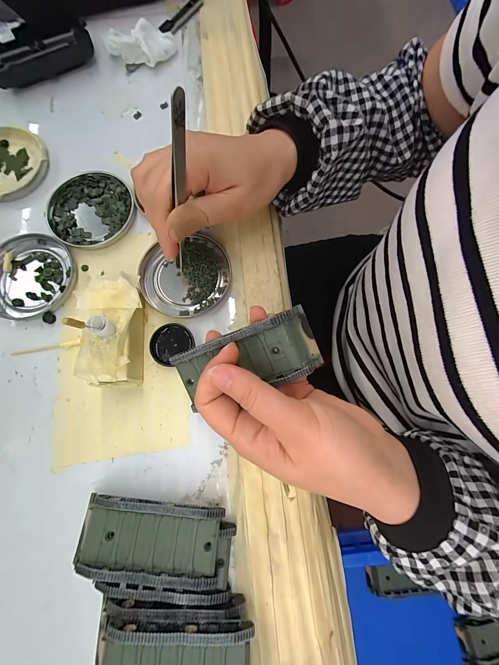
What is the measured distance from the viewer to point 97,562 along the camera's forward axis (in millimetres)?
185

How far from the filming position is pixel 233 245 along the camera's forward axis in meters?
0.26

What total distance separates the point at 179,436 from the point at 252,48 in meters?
0.41

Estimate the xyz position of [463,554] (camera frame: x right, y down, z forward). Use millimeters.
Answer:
(120, 124, 160)

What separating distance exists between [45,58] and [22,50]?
0.03 meters

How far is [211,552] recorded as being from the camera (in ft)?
0.63

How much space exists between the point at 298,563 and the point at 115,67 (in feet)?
1.65

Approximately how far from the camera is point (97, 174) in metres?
0.28

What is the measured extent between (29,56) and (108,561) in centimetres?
49.0

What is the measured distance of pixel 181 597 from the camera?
7.38 inches

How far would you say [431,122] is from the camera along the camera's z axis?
10.98 inches

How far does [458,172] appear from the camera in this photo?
167 mm

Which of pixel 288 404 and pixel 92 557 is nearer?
pixel 288 404

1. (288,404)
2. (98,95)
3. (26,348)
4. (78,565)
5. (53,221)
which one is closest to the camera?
(288,404)

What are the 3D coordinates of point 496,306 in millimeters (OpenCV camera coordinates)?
(130, -14, 150)

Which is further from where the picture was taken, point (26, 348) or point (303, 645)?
point (26, 348)

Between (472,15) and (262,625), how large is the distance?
1.455ft

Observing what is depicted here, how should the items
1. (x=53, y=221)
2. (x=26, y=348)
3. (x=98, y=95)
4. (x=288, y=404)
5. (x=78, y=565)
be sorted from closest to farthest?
(x=288, y=404), (x=78, y=565), (x=26, y=348), (x=53, y=221), (x=98, y=95)

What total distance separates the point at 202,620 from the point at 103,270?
273 millimetres

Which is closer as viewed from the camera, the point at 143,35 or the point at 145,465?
the point at 145,465

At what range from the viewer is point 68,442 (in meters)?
0.23

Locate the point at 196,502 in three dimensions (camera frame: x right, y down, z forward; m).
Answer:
(-0.040, 0.128, 0.215)

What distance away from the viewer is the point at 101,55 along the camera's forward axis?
1.034 feet
